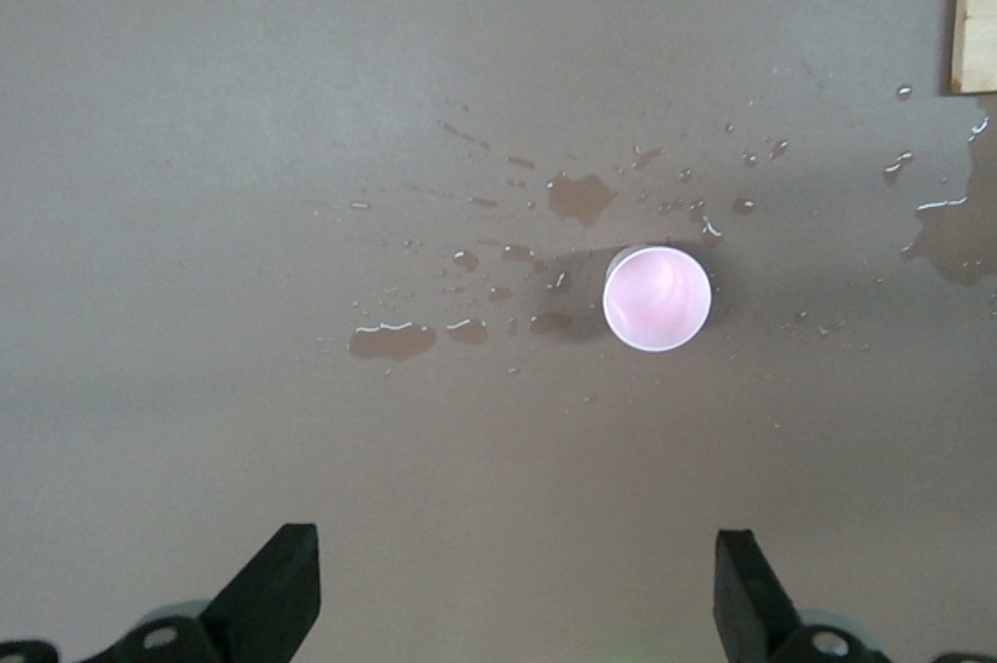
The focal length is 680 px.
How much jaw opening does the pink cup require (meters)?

0.081 meters.

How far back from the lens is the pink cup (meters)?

0.538 meters.

